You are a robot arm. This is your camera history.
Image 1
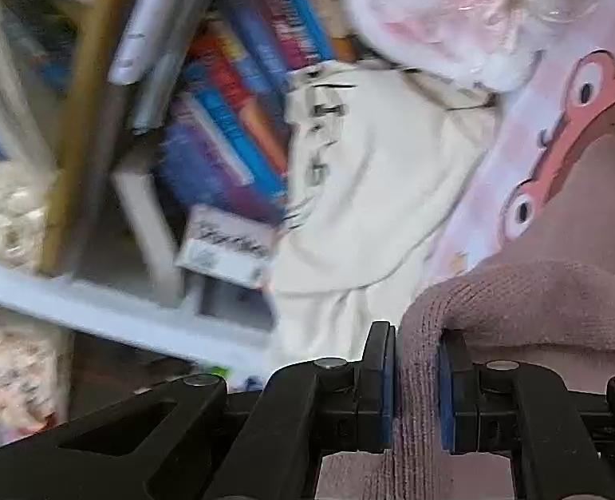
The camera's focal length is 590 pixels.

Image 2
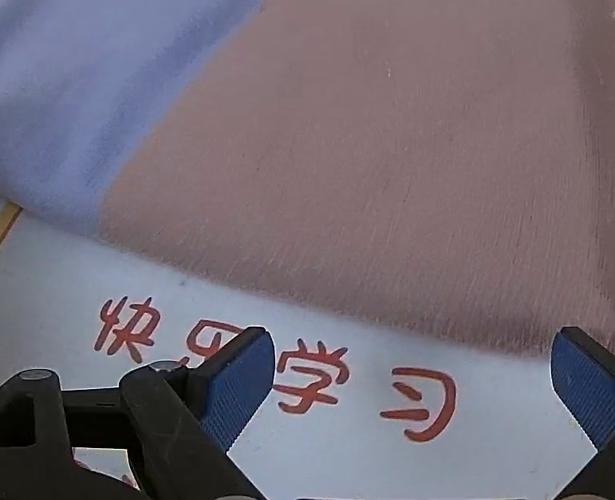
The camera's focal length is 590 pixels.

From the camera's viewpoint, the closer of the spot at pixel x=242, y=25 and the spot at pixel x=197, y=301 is the spot at pixel x=197, y=301.
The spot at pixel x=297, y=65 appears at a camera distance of 0.256 metres.
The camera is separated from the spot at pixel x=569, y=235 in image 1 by 0.264 metres.
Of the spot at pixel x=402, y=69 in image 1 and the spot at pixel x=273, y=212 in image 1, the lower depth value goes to the spot at pixel x=402, y=69 in image 1.
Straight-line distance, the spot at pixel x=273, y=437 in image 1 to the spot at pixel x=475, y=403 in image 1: 0.034 metres.
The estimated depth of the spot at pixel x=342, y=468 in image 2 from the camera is 0.179 metres.
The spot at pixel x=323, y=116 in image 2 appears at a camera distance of 0.234 metres.
